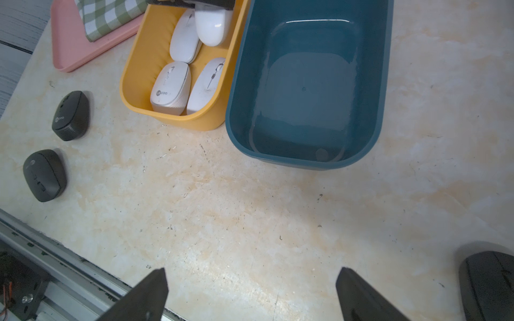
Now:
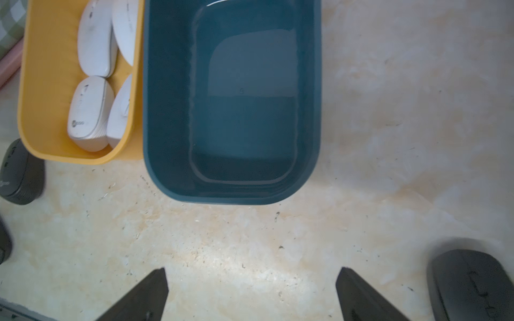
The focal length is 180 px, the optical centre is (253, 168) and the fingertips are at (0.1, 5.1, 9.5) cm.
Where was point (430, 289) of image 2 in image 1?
[461, 288]
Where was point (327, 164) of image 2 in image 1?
[372, 160]
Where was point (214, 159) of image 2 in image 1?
[270, 138]
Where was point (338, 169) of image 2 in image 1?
[381, 166]
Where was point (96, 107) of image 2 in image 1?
[178, 83]
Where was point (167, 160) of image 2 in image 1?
[238, 126]
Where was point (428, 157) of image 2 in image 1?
[464, 168]
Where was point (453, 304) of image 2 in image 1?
[486, 300]
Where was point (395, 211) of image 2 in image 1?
[431, 210]
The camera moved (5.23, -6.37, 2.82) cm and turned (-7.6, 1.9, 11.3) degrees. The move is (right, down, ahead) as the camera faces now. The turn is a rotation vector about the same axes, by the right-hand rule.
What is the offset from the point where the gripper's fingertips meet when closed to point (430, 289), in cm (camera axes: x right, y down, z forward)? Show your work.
In image 1: (461, 288)
Lens distortion: small
Without the rotation = (461, 288) rotated by (7.6, -1.9, -11.3) degrees = (451, 216)
Parallax in y = 216 - 289 = -73 px
Pixels from centre = 216 - 168 = 48 px
Depth = (focal length * move down - pixels from centre * move ahead) / parallax = (180 * (-6.37) - 48 * 2.82) / (-73) = (-1146.6 - 135.36) / (-73) = -1281.96 / (-73) = 17.6 cm
Right of the camera: about 17.3 cm
Down from the camera: about 11.1 cm
Offset = (right, down, depth) - fingertips = (17.3, 11.1, 17.6) - (0.1, 5.1, 9.5) = (17.2, 6.0, 8.1) cm
Between the fingers? no
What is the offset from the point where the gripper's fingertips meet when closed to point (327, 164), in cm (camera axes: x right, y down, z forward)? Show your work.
In image 1: (372, 160)
Lens distortion: small
Without the rotation = (372, 160) rotated by (7.6, -1.9, -11.3) degrees = (360, 114)
Parallax in y = 114 - 164 = -50 px
Pixels from centre = 114 - 168 = -54 px
Depth = (focal length * move down - pixels from centre * move ahead) / parallax = (180 * (-6.37) - (-54) * 2.82) / (-50) = (-1146.6 - (-152.28)) / (-50) = -994.32 / (-50) = 19.9 cm
Right of the camera = (x - centre x) * depth / focal length = (327 - 253) * 19.9 / 180 = 8.2 cm
Down from the camera = (y - centre y) * depth / focal length = (164 - 168) * 19.9 / 180 = -0.4 cm
Offset = (right, down, depth) - fingertips = (8.2, -0.4, 19.9) - (0.1, 5.1, 9.5) = (8.1, -5.5, 10.4) cm
Between the fingers? no
